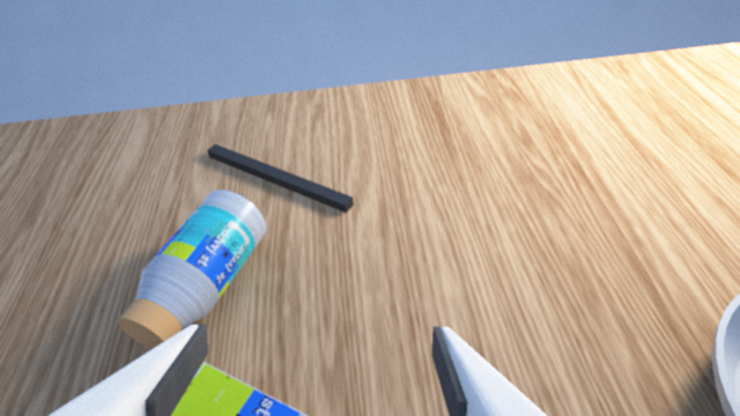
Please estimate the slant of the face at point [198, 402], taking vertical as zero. 90 degrees
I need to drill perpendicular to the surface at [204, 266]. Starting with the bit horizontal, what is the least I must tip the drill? 43 degrees
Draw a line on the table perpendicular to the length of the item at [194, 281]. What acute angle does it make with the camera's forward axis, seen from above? 70 degrees
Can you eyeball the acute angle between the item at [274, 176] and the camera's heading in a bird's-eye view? 55 degrees
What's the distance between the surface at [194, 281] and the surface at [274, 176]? 12.6 centimetres
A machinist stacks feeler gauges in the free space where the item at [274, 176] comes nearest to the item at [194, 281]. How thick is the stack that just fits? 5.1 centimetres
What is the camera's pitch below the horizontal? 44 degrees
